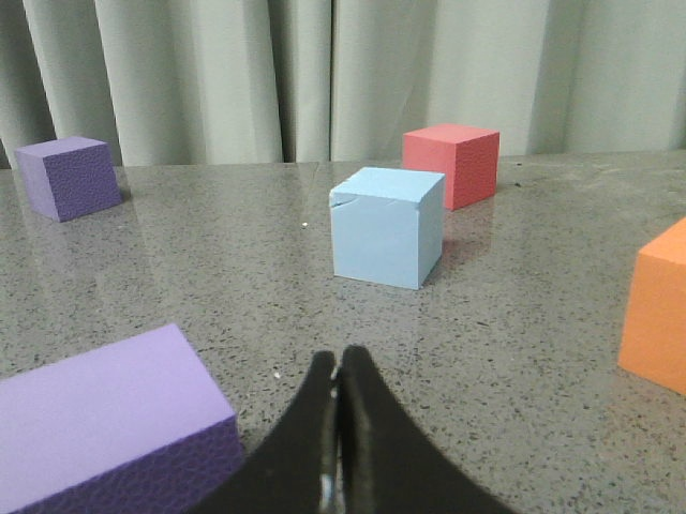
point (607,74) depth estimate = 59.5 centimeters
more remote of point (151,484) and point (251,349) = point (251,349)
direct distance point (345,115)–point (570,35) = 25.9 centimeters
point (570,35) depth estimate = 58.1 centimeters
